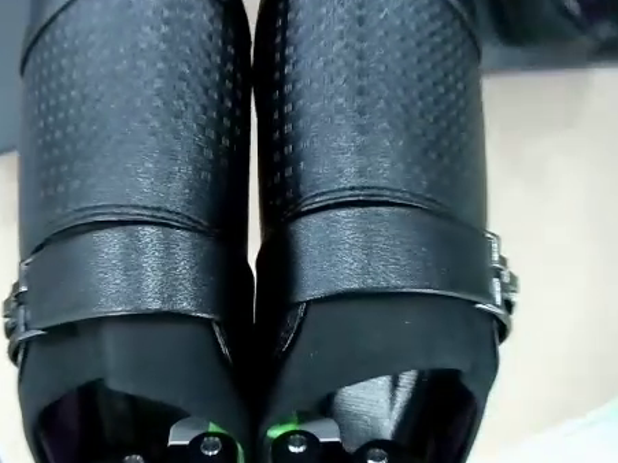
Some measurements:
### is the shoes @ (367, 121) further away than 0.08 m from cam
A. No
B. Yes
B

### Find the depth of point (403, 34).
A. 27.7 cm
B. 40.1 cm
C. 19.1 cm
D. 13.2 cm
D

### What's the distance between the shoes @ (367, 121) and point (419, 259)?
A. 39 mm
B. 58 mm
A

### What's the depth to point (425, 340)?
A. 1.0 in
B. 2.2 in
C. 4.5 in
C

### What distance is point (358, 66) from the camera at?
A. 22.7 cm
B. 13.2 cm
B

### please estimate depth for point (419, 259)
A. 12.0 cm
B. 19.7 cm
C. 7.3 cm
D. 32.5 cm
A

